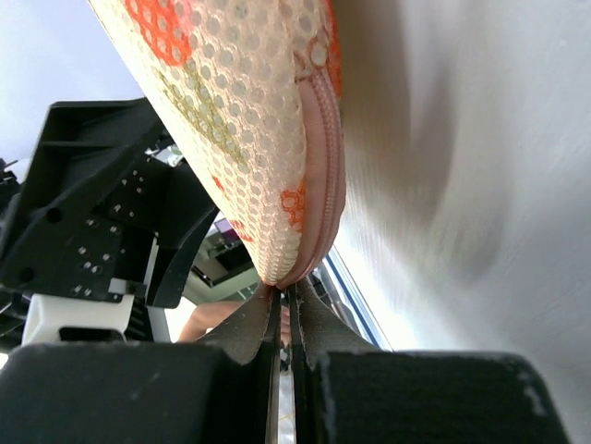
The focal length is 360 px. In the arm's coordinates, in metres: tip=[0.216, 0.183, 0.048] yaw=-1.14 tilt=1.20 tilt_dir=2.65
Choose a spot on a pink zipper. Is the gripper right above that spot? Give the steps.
Pink zipper: pixel (325, 159)
Spot straight below the gripper: (375, 231)
Error right in the image ≈ -0.021 m
Error up in the image ≈ 0.066 m
Image right, in the arm's axes = (cos(yaw), sin(yaw)) = (cos(-1.14), sin(-1.14)) = (0.418, -0.909)
Image up, in the arm's axes = (-sin(yaw), cos(yaw)) = (0.909, 0.418)
Move = error right × image right + error up × image up = -0.021 × (0.418, -0.909) + 0.066 × (0.909, 0.418) = (0.051, 0.047) m
New position = tip + move = (0.216, 0.183) + (0.051, 0.047) = (0.267, 0.230) m
Length of the move = √(0.051² + 0.047²) = 0.069 m
Lined up (within 0.02 m)? 0.069 ≥ 0.02, so no
